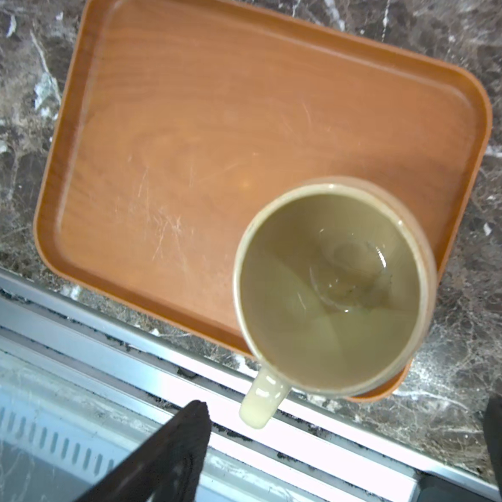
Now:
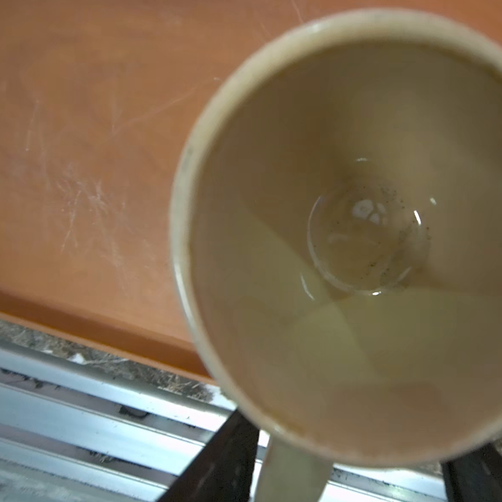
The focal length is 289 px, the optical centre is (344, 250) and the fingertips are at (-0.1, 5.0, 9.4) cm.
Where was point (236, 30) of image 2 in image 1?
[269, 125]
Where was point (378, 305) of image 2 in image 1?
[354, 319]
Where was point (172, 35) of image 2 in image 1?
[230, 127]
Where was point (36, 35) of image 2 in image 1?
[150, 128]
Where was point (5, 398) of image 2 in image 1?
[108, 355]
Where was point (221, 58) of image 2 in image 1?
[258, 141]
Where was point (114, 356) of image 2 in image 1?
[178, 331]
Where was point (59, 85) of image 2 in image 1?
[161, 157]
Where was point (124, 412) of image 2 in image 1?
[180, 373]
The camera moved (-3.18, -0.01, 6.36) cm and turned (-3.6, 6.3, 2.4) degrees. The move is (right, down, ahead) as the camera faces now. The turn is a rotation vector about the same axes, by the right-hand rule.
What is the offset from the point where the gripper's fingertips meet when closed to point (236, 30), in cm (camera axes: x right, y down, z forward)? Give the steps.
Match in image 1: (269, 125)
Lens distortion: small
Without the rotation = (269, 125) rotated by (3.6, -6.3, -2.4) degrees = (225, 102)
Parallax in y = 102 − 30 = 72 px
Pixels from centre = 102 − 250 = -148 px
Depth = (focal length × move down − pixels from centre × move ahead) / parallax = (289 × (-0.01) − (-148) × 6.36) / 72 = (-2.89 − (-941.28)) / 72 = 938.39 / 72 = 13.0 cm
Right of the camera ≈ -4.9 cm
Down from the camera ≈ -9.3 cm
From the fingertips = (right, down, depth) − fingertips = (-4.9, -9.3, 13.0) − (-0.1, 5.0, 9.4) = (-4.8, -14.3, 3.6) cm
If I closed now, would that point be between the fingertips? no
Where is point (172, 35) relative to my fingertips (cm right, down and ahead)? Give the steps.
Match in image 1: (230, 127)
Lens distortion: small
Without the rotation = (230, 127) rotated by (3.6, -6.3, -2.4) degrees = (181, 104)
Parallax in y = 104 − 35 = 69 px
Pixels from centre = 104 − 250 = -146 px
Depth = (focal length × move down − pixels from centre × move ahead) / parallax = (289 × (-0.01) − (-146) × 6.36) / 69 = (-2.89 − (-928.56)) / 69 = 925.67 / 69 = 13.4 cm
Right of the camera ≈ -8.0 cm
Down from the camera ≈ -9.4 cm
From the fingertips = (right, down, depth) − fingertips = (-8.0, -9.4, 13.4) − (-0.1, 5.0, 9.4) = (-7.9, -14.4, 4.0) cm
If I closed now, would that point be between the fingertips? no
